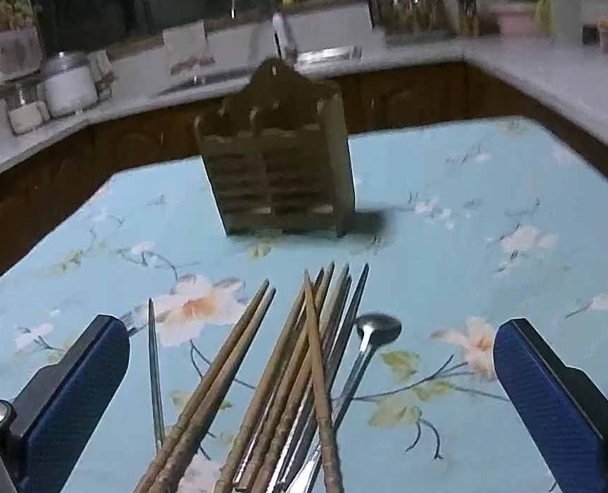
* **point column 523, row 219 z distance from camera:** 40.2 cm
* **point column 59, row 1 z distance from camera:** 197.3 cm
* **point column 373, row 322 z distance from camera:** 32.6 cm
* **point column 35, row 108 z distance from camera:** 165.7 cm
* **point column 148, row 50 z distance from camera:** 193.4 cm
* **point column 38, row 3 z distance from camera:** 193.4 cm
